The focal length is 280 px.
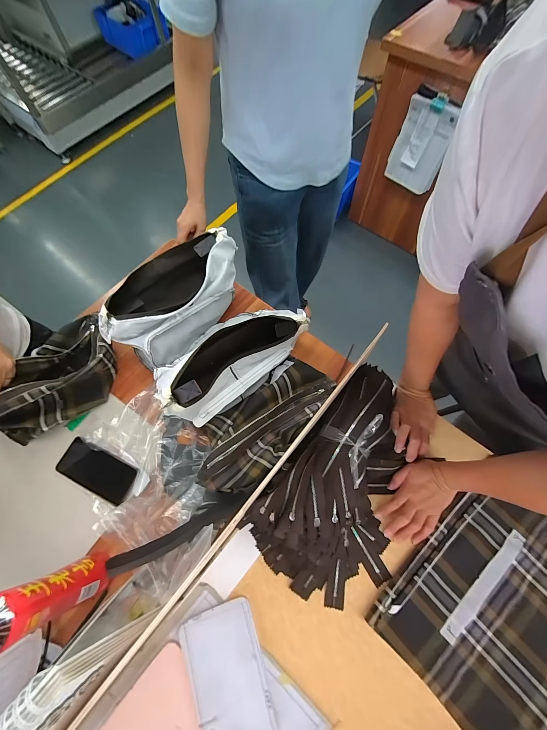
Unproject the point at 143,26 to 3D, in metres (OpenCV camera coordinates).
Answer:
(-0.791, -2.029, 1.748)

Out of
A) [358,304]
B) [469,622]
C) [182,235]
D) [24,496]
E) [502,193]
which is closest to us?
[502,193]

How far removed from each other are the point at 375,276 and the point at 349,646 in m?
1.652

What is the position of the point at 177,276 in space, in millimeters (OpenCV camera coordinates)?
(-198, -178, 567)

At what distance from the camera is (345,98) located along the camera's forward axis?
1.909 feet

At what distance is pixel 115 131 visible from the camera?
6.364ft

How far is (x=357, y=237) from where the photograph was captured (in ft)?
5.071

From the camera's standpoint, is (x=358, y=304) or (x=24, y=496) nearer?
(x=24, y=496)

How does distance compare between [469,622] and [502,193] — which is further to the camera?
[469,622]

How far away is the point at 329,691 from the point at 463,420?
24.32 inches

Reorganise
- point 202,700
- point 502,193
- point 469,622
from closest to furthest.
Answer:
point 502,193 → point 202,700 → point 469,622

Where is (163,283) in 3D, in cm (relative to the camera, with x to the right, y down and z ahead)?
(-22.4, -16.2, 56.5)

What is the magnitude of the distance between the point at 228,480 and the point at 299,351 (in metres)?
0.311

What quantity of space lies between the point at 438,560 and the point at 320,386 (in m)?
0.357

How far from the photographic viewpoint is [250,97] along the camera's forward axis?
21.90 inches

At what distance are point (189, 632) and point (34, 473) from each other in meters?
0.424

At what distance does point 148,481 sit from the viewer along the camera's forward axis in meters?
0.507

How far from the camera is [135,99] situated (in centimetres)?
188.0

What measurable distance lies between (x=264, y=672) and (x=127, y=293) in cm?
68.0

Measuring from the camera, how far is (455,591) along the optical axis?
1.439 ft

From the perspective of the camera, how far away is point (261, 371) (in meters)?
0.531

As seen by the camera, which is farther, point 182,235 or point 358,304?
point 358,304

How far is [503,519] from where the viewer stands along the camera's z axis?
47.8 cm
